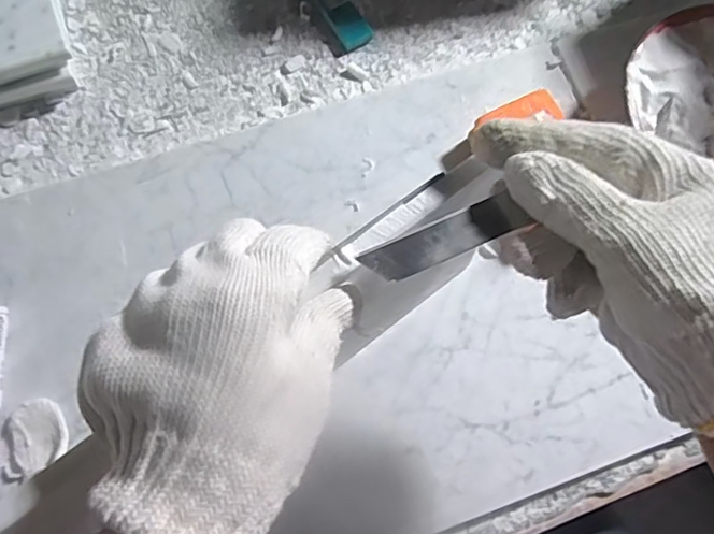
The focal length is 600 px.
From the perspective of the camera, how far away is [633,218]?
0.766ft

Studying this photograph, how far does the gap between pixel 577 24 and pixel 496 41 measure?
2.83 inches

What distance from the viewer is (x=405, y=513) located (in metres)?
0.384

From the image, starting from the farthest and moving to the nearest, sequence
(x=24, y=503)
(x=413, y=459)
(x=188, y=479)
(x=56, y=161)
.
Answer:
1. (x=56, y=161)
2. (x=413, y=459)
3. (x=24, y=503)
4. (x=188, y=479)

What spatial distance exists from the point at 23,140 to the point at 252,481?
36.1cm

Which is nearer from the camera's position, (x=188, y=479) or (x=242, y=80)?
(x=188, y=479)

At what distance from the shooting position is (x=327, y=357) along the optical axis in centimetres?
23.7

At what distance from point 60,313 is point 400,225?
25.7cm

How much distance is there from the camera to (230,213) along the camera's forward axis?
42.3 centimetres

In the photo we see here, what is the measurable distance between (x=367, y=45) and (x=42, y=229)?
0.283 metres

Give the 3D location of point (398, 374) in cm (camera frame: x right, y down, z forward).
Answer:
(2.7, 7.2, 40.2)

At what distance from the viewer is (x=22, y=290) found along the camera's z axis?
394mm

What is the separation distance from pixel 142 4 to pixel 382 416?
37.2 centimetres

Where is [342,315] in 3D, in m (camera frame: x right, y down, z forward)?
(-0.006, 0.021, 0.256)

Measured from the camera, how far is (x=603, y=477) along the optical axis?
1.337 ft

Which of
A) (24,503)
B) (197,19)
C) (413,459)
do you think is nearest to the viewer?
(24,503)

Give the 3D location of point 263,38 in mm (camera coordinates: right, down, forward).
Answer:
(-75, -183, 473)

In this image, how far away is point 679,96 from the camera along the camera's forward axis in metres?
0.419

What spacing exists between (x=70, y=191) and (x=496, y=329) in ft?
1.029

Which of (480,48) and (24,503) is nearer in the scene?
(24,503)

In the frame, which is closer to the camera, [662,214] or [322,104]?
[662,214]

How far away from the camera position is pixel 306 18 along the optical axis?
0.480 meters

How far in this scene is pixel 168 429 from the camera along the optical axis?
19.6 centimetres
